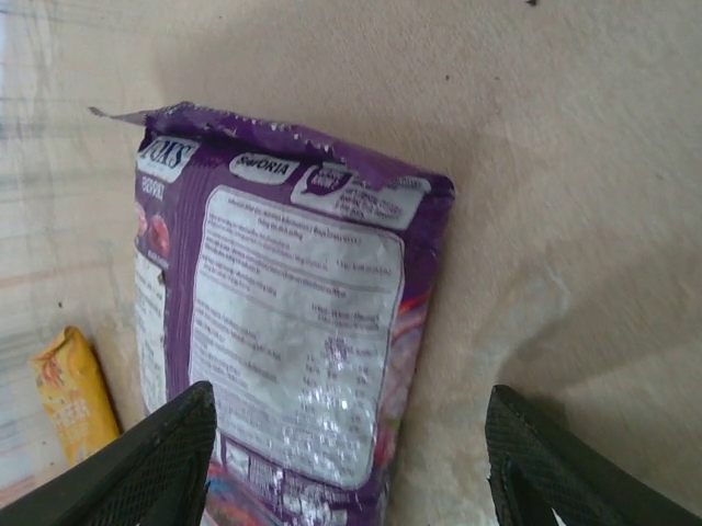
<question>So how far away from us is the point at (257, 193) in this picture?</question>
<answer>9.8 cm.</answer>
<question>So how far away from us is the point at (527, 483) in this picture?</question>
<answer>8.1 cm.</answer>
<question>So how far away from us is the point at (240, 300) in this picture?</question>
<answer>10.2 cm.</answer>
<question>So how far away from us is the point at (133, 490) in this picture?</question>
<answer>6.4 cm.</answer>
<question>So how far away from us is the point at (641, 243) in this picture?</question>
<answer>7.3 cm.</answer>
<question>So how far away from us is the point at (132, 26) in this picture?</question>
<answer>17.8 cm.</answer>
